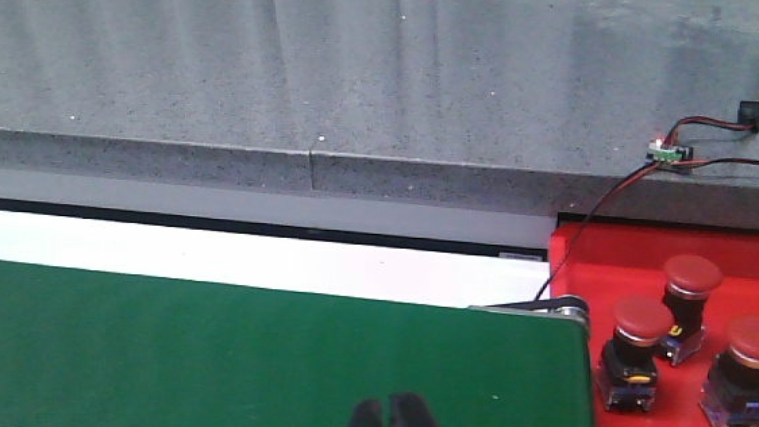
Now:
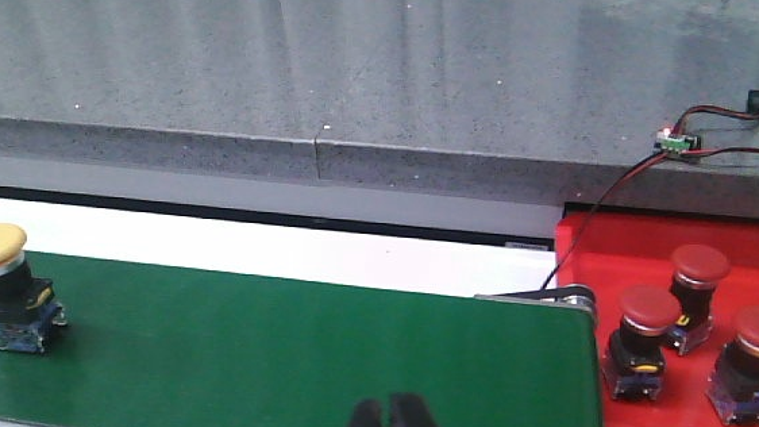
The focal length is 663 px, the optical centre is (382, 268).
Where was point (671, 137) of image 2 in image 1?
[663, 148]
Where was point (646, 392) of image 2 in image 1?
[639, 403]
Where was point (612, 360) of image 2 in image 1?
[605, 370]
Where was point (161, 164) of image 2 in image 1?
[156, 175]
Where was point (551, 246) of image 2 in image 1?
[545, 257]
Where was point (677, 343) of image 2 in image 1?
[670, 354]
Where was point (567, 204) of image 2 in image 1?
[560, 215]
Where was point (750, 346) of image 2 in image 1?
[742, 357]
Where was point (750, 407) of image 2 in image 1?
[742, 417]
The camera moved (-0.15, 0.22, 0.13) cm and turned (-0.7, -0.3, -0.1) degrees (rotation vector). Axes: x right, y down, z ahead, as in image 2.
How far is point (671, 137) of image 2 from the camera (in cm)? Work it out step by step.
Match in image 1: (663, 148)
Lens distortion: small
Corrected for the turn = (663, 148) rotated by (0.7, 0.3, 0.1) degrees = (668, 140)
Parallax in x = 668 − 671 = -3 px, too small to triangulate
Depth by eye ≈ 54.1 cm
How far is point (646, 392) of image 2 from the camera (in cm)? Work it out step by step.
Match in image 1: (639, 403)
Lens distortion: small
Corrected for the turn = (639, 403) rotated by (0.7, 0.3, 0.1) degrees = (642, 395)
Parallax in x = 642 − 646 = -4 px, too small to triangulate
Depth by eye ≈ 45.2 cm
